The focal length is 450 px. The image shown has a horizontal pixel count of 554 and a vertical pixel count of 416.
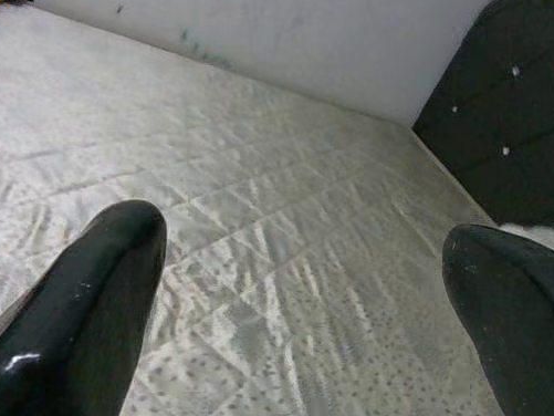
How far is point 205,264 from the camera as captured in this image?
0.648 m

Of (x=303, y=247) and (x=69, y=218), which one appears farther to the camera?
(x=303, y=247)

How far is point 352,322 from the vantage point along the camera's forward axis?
67.3 centimetres

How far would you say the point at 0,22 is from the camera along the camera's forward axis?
102.9 cm

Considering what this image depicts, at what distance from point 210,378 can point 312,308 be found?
208 millimetres

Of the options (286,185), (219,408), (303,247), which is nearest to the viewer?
(219,408)

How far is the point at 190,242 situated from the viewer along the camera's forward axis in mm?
676

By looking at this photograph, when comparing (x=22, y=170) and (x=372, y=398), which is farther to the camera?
(x=22, y=170)

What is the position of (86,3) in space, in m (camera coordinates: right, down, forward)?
(-0.521, -0.559, 1.224)

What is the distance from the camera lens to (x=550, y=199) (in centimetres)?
107.9

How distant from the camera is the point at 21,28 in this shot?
3.426 ft

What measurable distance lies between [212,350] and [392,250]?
477 mm

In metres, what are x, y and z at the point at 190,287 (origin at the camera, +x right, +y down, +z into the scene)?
(-0.115, 0.106, 0.604)

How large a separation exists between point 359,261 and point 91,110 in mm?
592

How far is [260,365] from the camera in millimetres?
545

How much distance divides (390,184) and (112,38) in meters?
0.844

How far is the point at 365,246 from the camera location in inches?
34.08

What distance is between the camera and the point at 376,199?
1.050 m

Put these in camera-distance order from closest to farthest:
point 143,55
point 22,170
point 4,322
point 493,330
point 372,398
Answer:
point 4,322, point 493,330, point 372,398, point 22,170, point 143,55

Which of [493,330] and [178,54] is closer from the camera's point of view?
[493,330]

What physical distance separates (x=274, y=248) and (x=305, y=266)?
58mm

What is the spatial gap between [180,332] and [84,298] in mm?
501

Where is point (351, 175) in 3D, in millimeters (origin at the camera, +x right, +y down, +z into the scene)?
(182, -80, 1103)
